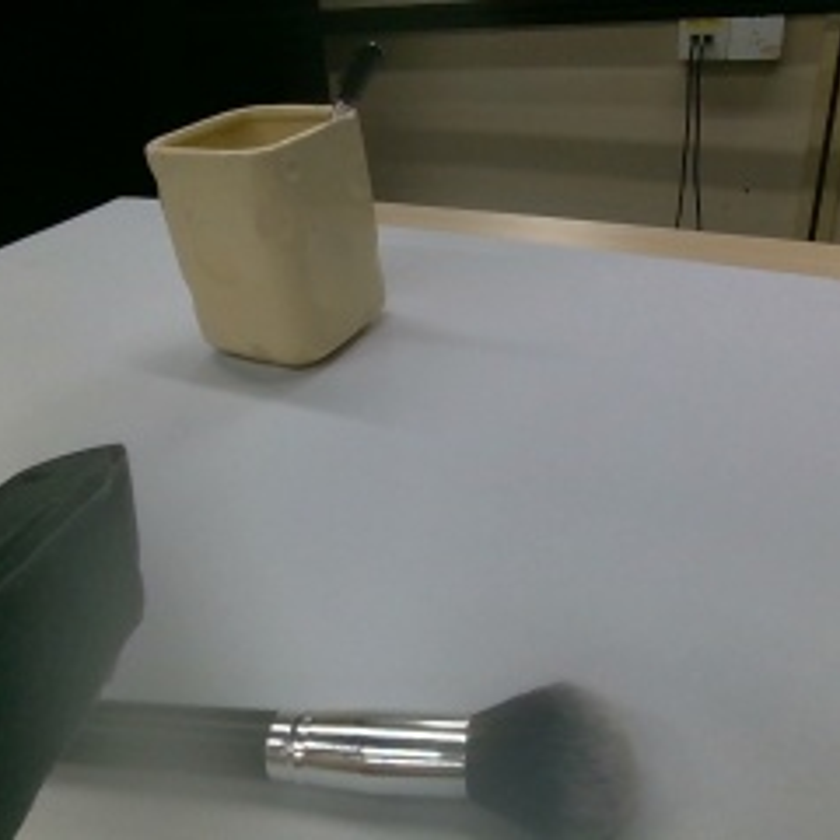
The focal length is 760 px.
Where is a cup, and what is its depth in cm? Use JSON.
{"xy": [260, 169], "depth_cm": 31.7}
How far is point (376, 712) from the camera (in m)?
0.192
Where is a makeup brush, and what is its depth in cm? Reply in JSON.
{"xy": [533, 757], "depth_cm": 16.9}
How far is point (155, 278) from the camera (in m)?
0.507
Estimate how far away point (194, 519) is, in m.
0.288
